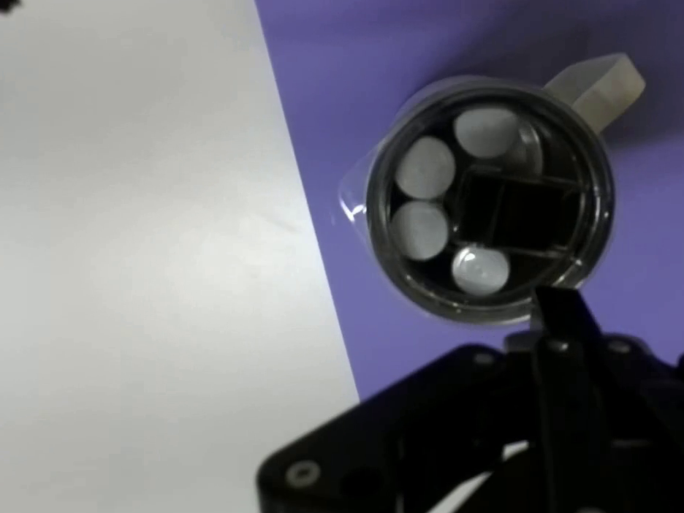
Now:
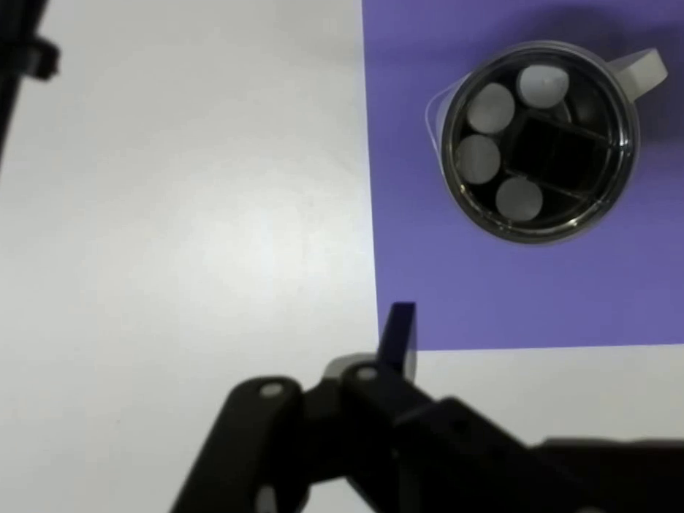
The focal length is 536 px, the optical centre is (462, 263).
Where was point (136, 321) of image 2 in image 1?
[89, 425]
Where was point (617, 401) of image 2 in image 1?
hidden
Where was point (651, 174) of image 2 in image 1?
[644, 180]
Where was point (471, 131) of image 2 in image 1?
[406, 198]
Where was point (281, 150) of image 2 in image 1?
[207, 219]
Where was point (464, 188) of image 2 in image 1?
[407, 273]
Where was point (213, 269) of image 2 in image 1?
[161, 359]
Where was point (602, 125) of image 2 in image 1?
[569, 167]
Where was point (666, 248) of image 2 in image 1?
[672, 260]
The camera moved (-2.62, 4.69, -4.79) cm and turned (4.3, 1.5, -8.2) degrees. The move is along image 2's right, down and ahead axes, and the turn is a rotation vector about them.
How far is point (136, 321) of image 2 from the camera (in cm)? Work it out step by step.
Same point in image 1: (89, 425)
Lens distortion: small
Corrected for the turn = (89, 425) rotated by (-4.3, -1.5, 8.2) degrees = (36, 415)
Disparity in x = 36 - 136 = -100 px
Pixels from centre = 36 - 462 = -426 px
Depth = (focal length · move right - pixels from centre · move ahead) / disparity = (536 · (-2.62) - (-426) · (-4.79)) / (-100) = (-1404.32 - 2040.54) / (-100) = -3444.86 / (-100) = 34.4 cm
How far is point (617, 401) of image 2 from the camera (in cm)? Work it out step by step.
Same point in image 1: hidden, so can't triangulate
Estimated depth ≈ 38.4 cm
